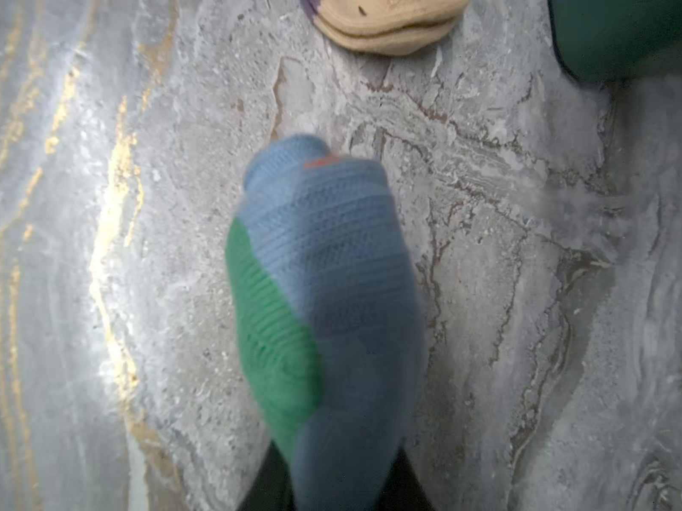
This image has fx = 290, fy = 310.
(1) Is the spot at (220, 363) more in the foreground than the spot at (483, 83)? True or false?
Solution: true
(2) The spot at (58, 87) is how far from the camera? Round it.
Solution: roughly 9cm
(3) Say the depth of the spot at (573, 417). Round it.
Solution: roughly 18cm
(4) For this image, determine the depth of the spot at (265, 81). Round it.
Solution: roughly 12cm
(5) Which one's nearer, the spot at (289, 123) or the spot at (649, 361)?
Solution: the spot at (289, 123)
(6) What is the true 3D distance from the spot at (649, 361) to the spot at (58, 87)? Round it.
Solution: roughly 35cm
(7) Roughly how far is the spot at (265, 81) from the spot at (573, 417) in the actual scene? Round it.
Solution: roughly 24cm
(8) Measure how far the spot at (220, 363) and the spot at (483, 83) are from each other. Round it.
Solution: roughly 18cm
